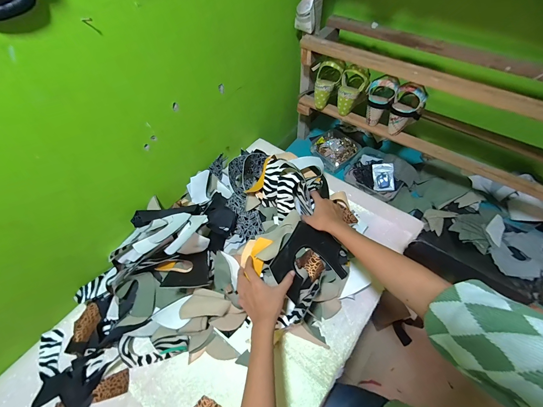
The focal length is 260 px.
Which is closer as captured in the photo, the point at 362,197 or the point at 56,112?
the point at 56,112

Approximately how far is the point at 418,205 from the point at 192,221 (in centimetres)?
78.6

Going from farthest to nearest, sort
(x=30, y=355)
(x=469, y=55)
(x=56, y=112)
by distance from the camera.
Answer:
(x=469, y=55)
(x=30, y=355)
(x=56, y=112)

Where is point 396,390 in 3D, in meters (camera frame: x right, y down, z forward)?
(0.547, 0.821, 1.127)

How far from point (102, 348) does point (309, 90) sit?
100.1 centimetres

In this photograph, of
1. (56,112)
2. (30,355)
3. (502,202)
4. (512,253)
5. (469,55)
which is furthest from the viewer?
(502,202)

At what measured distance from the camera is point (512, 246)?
0.823m

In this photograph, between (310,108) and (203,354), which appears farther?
(310,108)

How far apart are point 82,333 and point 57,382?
98mm

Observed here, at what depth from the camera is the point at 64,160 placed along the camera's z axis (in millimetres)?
469

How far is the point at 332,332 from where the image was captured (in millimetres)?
614

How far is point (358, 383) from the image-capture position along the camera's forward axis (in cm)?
114.6

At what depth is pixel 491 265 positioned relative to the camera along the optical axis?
79.5 centimetres

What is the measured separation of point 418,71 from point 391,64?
0.234ft

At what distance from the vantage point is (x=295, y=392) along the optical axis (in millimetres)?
546

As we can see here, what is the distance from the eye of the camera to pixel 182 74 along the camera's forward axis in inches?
22.39

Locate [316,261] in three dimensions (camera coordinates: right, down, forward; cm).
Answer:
(10.3, 13.3, 59.0)

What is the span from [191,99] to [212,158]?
0.215m

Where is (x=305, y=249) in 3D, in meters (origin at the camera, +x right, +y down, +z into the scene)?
(0.081, 0.110, 0.618)

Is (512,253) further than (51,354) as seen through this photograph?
Yes

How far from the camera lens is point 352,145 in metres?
1.033

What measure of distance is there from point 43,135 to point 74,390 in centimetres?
53.3

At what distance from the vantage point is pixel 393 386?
1126 mm
